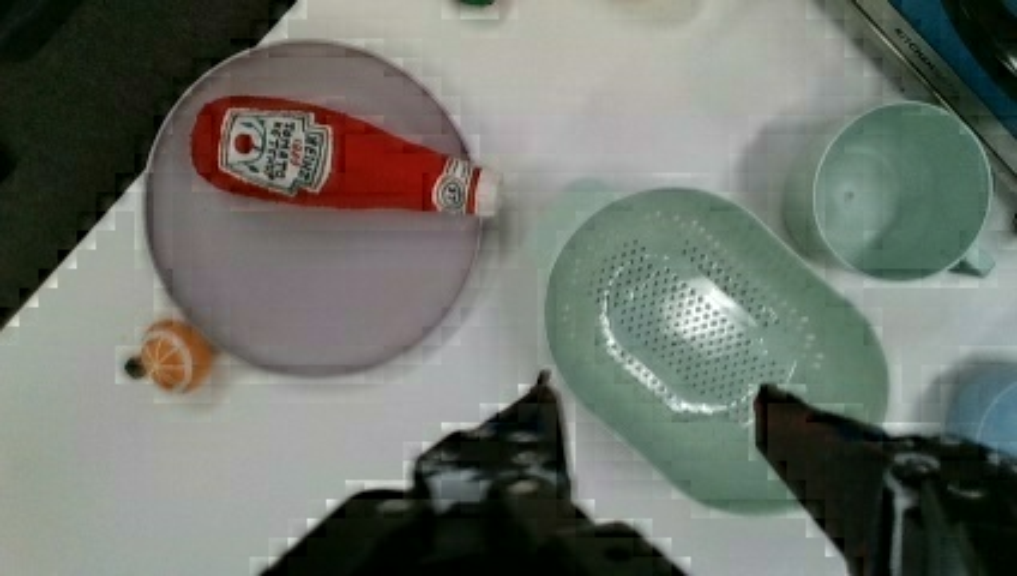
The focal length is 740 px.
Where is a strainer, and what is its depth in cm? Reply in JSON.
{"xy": [706, 313], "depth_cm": 54.4}
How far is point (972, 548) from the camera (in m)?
0.09
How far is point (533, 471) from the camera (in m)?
0.12
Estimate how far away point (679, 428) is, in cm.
54.1
